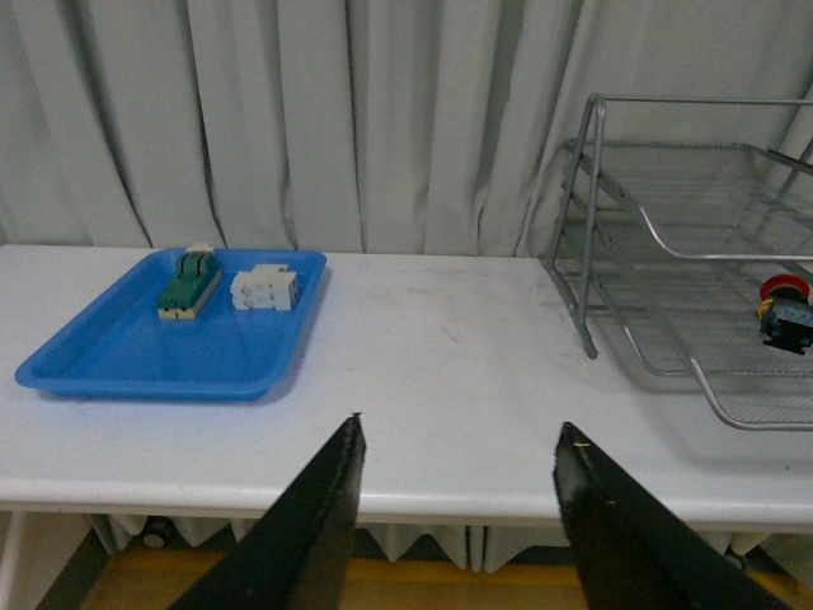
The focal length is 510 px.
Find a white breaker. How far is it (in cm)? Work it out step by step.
Location: (263, 289)
Edges: (230, 287), (296, 287)
Size in the image = 296 − 230 = 66 px
Physical size ≈ 8.2 cm
Distance from the camera = focal length × physical size ÷ size in the image = 510 × 8.2 ÷ 66 = 63.4 cm
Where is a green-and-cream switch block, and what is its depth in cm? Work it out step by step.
Location: (188, 278)
Edges: (171, 277), (209, 295)
Size in the image = √((209 − 171)² + (295 − 277)²) = 42 px
Physical size ≈ 5.7 cm
Distance from the camera = focal length × physical size ÷ size in the image = 510 × 5.7 ÷ 42 = 69.2 cm
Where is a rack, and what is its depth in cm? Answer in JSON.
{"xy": [588, 229], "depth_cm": 58.5}
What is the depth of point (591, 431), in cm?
47.4
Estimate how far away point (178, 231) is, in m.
0.786
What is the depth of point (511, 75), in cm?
64.0
